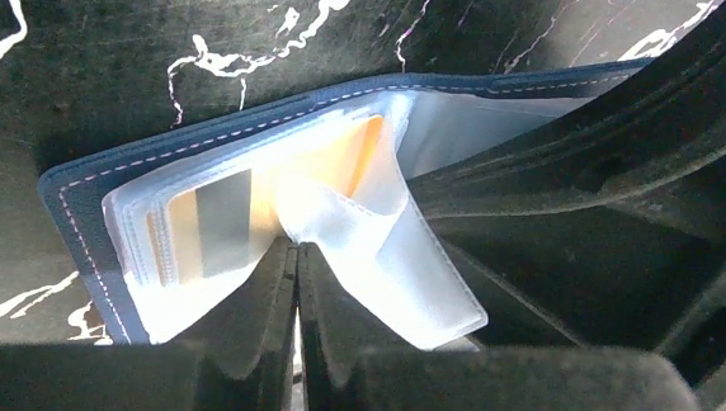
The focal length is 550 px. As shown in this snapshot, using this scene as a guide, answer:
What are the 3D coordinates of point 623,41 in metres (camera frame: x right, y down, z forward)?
(0.077, -0.049, 0.171)

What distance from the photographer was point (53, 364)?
0.102 ft

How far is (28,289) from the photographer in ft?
0.41

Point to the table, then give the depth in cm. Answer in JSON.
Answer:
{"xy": [29, 1], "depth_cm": 7.3}

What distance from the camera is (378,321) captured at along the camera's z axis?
9.1cm

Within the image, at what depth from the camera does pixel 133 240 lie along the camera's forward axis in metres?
0.12

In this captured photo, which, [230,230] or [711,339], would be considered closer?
[711,339]

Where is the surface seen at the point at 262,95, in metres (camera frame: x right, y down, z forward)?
(-0.021, -0.023, 0.113)

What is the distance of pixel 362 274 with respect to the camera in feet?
0.46

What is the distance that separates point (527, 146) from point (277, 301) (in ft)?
0.21

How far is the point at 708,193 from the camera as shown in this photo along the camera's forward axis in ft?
0.30

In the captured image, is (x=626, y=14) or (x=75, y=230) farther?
(x=626, y=14)

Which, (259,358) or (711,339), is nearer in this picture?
(259,358)

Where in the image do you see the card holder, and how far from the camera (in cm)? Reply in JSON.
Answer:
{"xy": [80, 207], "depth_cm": 10.5}

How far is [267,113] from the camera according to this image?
4.47 inches

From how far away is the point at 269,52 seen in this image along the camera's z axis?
10.4cm

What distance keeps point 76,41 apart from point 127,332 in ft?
0.31

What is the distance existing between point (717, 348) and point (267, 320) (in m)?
0.07

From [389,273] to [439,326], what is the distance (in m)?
0.02
